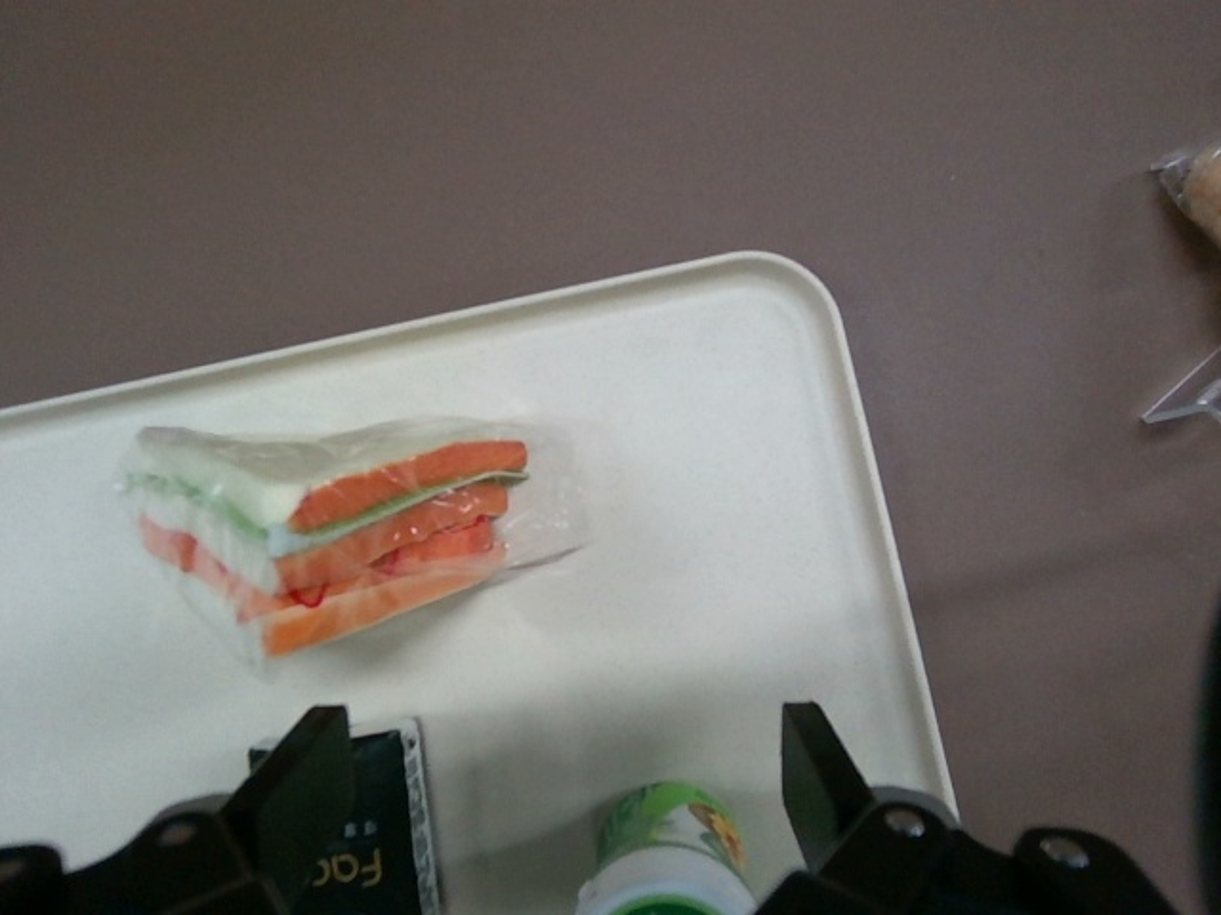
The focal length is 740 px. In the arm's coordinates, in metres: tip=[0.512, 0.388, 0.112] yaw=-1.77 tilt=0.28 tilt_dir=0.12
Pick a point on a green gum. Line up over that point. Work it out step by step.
Green gum: pixel (664, 851)
Where the gripper would land: (624, 647)
Error right in the image ≈ 0.016 m
Error up in the image ≈ -0.046 m
Image right, in the arm's axes = (cos(yaw), sin(yaw)) = (cos(-1.77), sin(-1.77)) = (-0.198, -0.980)
Image up, in the arm's axes = (-sin(yaw), cos(yaw)) = (0.980, -0.198)
Move = error right × image right + error up × image up = 0.016 × (-0.198, -0.980) + (-0.046) × (0.980, -0.198) = (-0.048, -0.007) m
New position = tip + move = (0.512, 0.388) + (-0.048, -0.007) = (0.464, 0.381) m
Distance to move = √((-0.048)² + (-0.007)²) = 0.049 m
Already lined up (within 0.02 m)? 0.049 ≥ 0.02, so no
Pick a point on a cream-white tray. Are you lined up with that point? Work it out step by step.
Cream-white tray: pixel (764, 479)
Where the gripper would land: (624, 647)
Error right in the image ≈ 0.053 m
Error up in the image ≈ 0.061 m
Image right, in the arm's axes = (cos(yaw), sin(yaw)) = (cos(-1.77), sin(-1.77)) = (-0.198, -0.980)
Image up, in the arm's axes = (-sin(yaw), cos(yaw)) = (0.980, -0.198)
Move = error right × image right + error up × image up = 0.053 × (-0.198, -0.980) + 0.061 × (0.980, -0.198) = (0.049, -0.064) m
New position = tip + move = (0.512, 0.388) + (0.049, -0.064) = (0.561, 0.324) m
Distance to move = √(0.049² + (-0.064)²) = 0.081 m
Lined up (within 0.02 m)? 0.081 ≥ 0.02, so no
